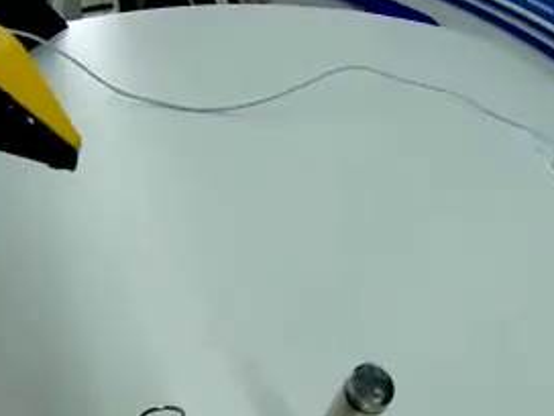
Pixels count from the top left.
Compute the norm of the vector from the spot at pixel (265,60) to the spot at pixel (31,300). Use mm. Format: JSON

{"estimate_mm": 340}

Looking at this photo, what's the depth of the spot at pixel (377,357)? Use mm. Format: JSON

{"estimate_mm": 161}

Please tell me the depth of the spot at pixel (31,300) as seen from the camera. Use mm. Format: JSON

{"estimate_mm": 156}

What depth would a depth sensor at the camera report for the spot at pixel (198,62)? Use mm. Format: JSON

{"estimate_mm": 399}

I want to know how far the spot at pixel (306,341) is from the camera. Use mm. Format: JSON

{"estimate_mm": 162}

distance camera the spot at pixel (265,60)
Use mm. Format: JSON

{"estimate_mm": 422}

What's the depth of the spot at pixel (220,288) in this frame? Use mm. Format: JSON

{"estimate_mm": 176}

